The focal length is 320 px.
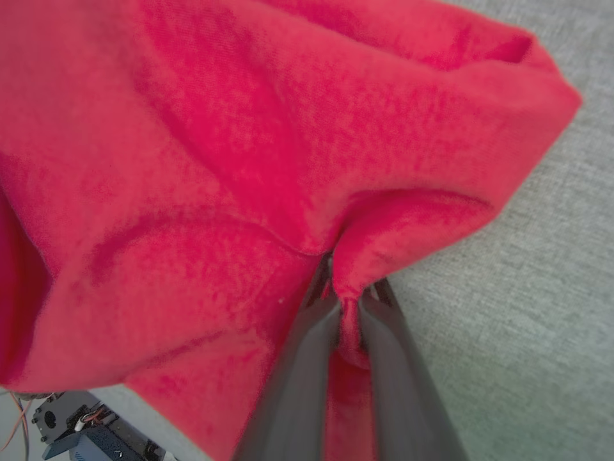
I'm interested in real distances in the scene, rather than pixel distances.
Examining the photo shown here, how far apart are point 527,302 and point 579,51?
0.060 metres

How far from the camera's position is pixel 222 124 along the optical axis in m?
0.098

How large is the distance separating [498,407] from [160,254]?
4.46 inches

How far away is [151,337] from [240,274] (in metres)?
0.039

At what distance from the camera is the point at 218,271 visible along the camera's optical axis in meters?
0.104

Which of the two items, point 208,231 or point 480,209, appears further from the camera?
point 208,231

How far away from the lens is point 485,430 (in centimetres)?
8.1

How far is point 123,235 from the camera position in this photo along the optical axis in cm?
11.3

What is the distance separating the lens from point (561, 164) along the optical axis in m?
0.067

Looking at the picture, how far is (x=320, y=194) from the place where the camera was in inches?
3.39

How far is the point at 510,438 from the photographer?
0.079 meters

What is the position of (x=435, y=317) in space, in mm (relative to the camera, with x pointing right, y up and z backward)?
(35, -24, -82)

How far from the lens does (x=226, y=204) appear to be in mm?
103

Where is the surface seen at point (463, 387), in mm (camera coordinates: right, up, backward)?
(43, -43, -82)

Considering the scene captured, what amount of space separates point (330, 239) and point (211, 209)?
41 mm

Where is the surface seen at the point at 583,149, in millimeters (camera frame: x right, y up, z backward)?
(63, 19, -65)

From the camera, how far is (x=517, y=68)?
0.065 meters

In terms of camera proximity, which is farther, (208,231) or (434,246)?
(208,231)

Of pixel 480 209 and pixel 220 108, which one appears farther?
pixel 220 108

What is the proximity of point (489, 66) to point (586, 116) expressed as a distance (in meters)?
0.025

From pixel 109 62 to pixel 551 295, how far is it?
147 mm
